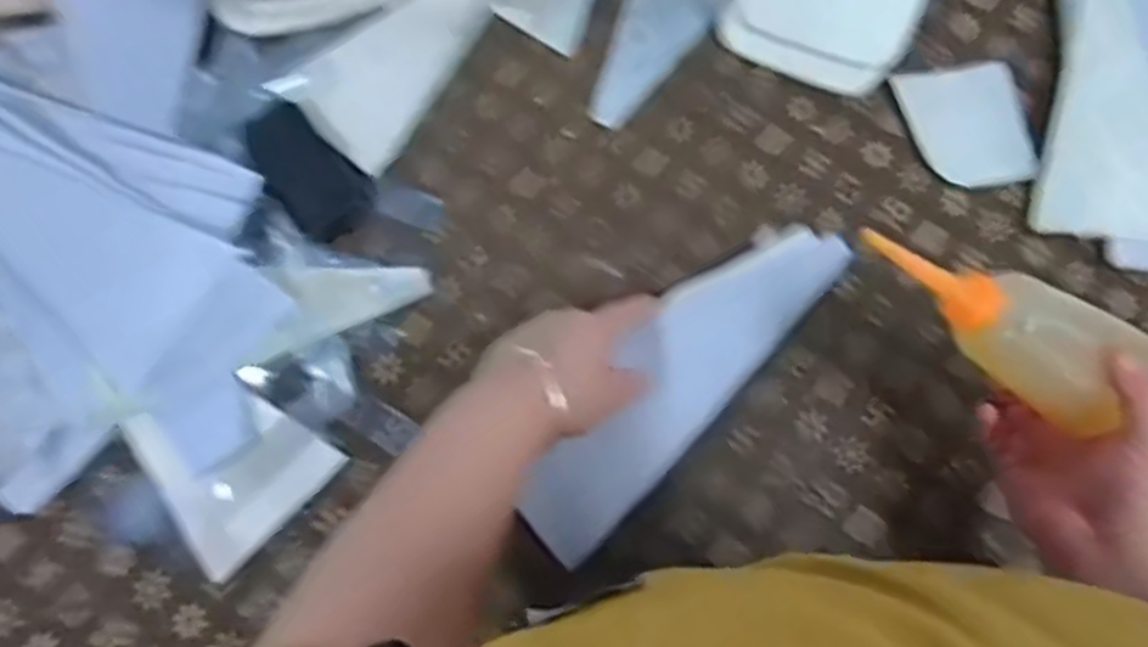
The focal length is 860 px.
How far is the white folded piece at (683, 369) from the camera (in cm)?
57.4
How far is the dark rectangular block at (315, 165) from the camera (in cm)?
62.7
